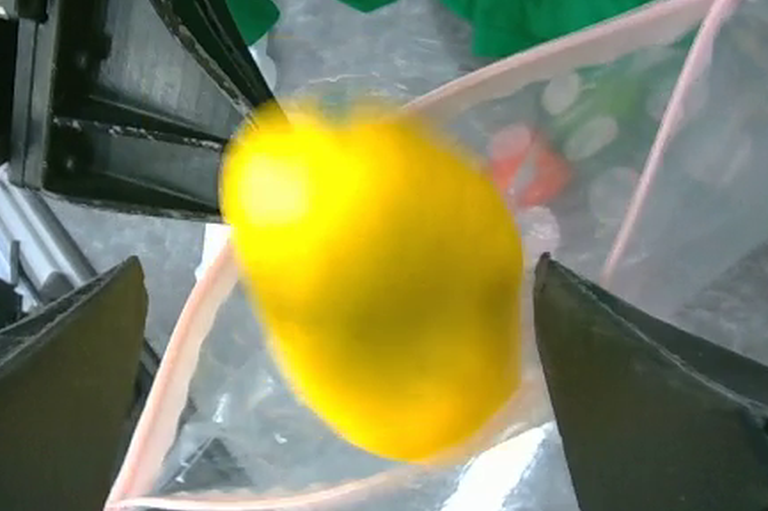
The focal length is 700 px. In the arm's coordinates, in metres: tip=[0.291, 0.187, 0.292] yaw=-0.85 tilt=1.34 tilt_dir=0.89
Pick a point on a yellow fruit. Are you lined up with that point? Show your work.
Yellow fruit: pixel (378, 279)
Spot straight below the gripper: (338, 279)
Error right in the image ≈ 0.009 m
Error up in the image ≈ -0.002 m
Image right, in the arm's axes = (cos(yaw), sin(yaw)) = (cos(-0.85), sin(-0.85)) = (0.660, -0.751)
Image up, in the arm's axes = (-sin(yaw), cos(yaw)) = (0.751, 0.660)
Move = error right × image right + error up × image up = 0.009 × (0.660, -0.751) + (-0.002) × (0.751, 0.660) = (0.004, -0.008) m
New position = tip + move = (0.291, 0.187) + (0.004, -0.008) = (0.295, 0.179) m
Length of the move = √(0.004² + (-0.008)²) = 0.009 m
Lined up (within 0.02 m)? 0.009 < 0.02, so yes
